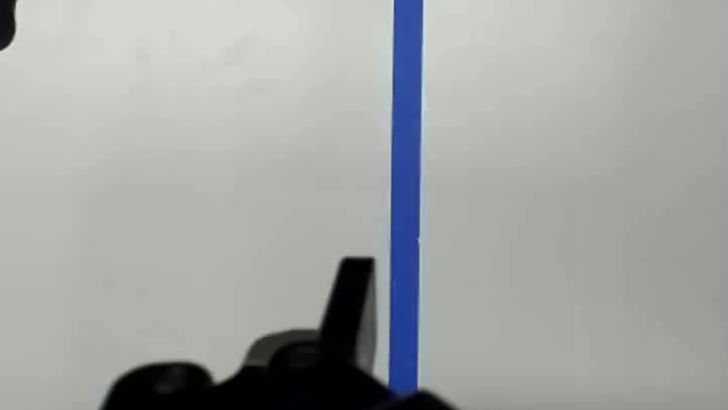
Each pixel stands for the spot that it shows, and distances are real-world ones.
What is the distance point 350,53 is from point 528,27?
0.141m

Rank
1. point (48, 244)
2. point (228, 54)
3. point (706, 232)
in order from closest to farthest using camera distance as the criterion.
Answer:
point (706, 232), point (228, 54), point (48, 244)

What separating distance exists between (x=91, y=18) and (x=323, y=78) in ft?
0.682

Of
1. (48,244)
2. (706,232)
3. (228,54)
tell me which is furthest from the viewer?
(48,244)

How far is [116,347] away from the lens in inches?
25.83

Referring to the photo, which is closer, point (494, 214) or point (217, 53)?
point (494, 214)

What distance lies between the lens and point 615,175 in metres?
0.549

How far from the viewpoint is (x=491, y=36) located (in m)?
0.568

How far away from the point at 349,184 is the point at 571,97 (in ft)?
0.613

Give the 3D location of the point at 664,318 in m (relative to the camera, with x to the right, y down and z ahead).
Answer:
(0.228, 0.086, 0.545)

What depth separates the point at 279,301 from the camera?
61.8 centimetres

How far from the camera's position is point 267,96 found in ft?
2.010

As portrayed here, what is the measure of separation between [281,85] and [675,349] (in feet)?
1.218

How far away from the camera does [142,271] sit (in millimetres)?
646

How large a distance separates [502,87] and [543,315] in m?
0.180

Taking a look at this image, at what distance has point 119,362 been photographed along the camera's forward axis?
0.656 m

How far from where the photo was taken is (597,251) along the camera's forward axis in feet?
1.819

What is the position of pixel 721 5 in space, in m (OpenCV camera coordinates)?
(0.263, -0.147, 0.526)

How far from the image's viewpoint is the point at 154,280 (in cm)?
64.4

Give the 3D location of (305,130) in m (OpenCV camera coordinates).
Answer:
(-0.046, -0.061, 0.606)

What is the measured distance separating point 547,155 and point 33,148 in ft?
1.425

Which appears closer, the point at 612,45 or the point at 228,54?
the point at 612,45

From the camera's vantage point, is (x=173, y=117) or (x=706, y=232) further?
(x=173, y=117)
